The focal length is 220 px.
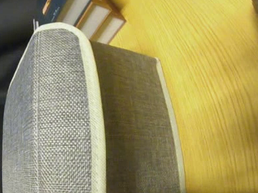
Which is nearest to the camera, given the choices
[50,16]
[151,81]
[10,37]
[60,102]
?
[60,102]

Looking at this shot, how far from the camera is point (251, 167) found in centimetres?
18.6

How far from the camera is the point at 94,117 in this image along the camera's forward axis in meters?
0.14

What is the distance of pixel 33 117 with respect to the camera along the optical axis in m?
0.14

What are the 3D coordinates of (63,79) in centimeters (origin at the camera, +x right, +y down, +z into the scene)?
(-4.6, -1.5, 15.0)

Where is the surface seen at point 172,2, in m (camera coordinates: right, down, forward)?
(0.079, -0.173, 0.311)

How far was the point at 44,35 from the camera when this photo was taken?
169 millimetres

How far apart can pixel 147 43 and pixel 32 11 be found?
22.95 inches

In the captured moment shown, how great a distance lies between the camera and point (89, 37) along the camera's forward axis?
1.275 feet

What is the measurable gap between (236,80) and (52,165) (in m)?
0.21

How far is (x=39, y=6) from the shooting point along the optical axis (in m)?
0.48

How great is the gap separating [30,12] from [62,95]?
738mm

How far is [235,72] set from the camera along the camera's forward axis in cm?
22.6

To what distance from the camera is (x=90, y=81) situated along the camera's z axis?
0.15 meters

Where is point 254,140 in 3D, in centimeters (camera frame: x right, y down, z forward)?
(13.3, 4.3, 19.2)

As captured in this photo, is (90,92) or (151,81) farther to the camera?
(151,81)

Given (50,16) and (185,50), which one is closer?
(185,50)

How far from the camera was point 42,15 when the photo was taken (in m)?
0.43

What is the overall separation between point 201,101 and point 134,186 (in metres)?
0.14

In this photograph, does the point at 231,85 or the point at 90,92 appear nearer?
the point at 90,92

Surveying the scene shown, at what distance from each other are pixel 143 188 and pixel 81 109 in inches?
4.19

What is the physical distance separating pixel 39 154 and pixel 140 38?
0.972 feet

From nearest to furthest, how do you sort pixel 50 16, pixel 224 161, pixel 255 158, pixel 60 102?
pixel 60 102 < pixel 255 158 < pixel 224 161 < pixel 50 16
